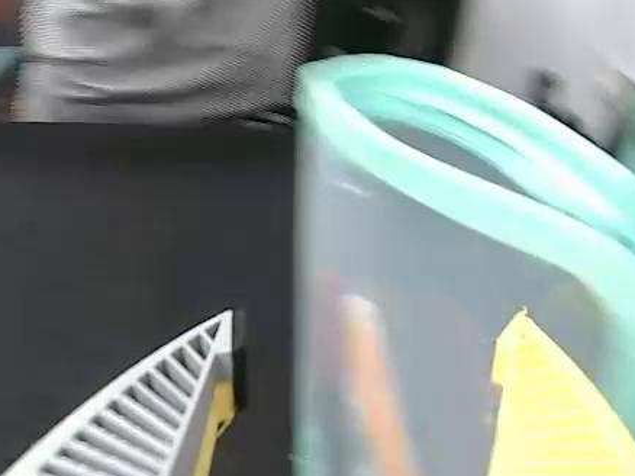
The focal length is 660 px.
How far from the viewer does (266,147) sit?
1.713ft

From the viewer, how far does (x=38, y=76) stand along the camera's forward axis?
2.283ft

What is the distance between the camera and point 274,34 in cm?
64.0

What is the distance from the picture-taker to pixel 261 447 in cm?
32.7

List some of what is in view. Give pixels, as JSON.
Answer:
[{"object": "orange pen", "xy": [379, 411]}, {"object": "pouch", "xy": [467, 302]}]

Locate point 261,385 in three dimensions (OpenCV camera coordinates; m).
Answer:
(-0.030, 0.079, 0.354)

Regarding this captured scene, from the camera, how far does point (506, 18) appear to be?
1.58 metres

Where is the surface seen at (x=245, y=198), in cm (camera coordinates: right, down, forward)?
(-5.2, -2.9, 47.3)

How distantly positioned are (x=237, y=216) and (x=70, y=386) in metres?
0.16

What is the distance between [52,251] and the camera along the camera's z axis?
42.4 cm

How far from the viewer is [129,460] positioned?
0.294 feet

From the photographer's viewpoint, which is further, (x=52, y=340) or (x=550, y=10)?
(x=550, y=10)

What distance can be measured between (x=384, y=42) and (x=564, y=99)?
428 mm

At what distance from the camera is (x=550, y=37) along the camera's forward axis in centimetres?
154.3

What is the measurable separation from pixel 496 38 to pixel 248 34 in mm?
1134

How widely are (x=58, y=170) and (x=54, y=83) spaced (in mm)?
253

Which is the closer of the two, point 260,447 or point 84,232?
point 260,447

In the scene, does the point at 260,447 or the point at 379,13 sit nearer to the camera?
the point at 260,447
